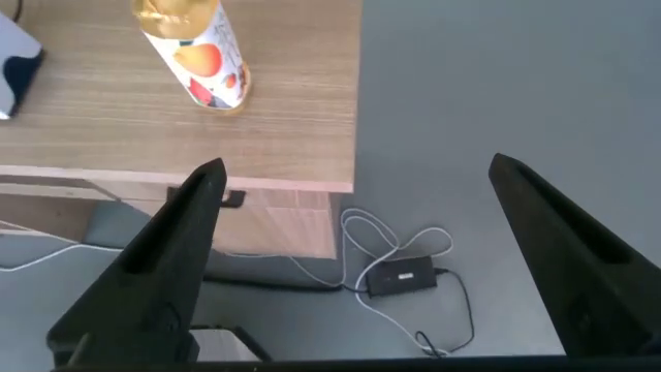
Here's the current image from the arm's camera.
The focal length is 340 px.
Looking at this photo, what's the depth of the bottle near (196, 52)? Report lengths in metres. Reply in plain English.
Judging by eye, the bottle near (196, 52) is 0.282 metres from the camera.
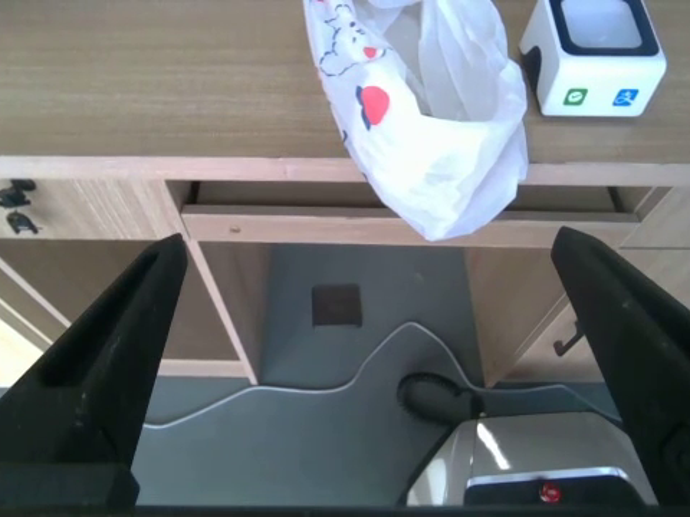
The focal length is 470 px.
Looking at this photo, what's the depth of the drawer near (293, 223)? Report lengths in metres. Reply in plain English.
Judging by eye, the drawer near (293, 223) is 0.556 metres from the camera.
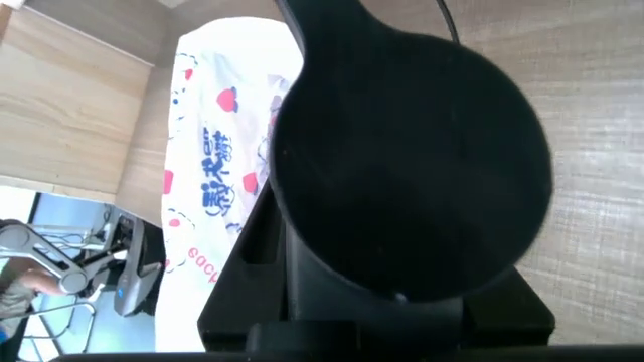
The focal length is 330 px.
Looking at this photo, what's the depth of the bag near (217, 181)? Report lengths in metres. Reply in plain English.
Judging by eye, the bag near (217, 181) is 0.387 metres from the camera.
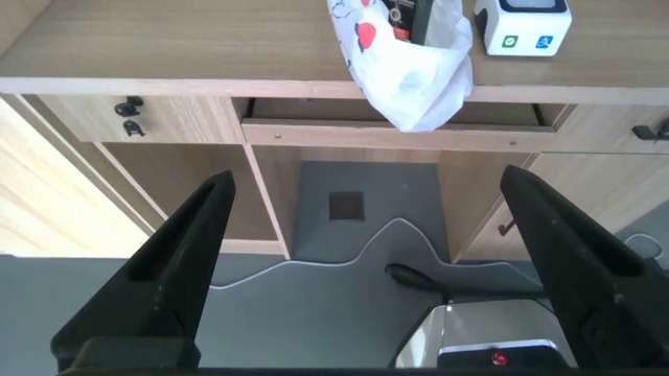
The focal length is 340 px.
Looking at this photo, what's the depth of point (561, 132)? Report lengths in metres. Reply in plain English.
Judging by eye, point (561, 132) is 0.576 metres from the camera.
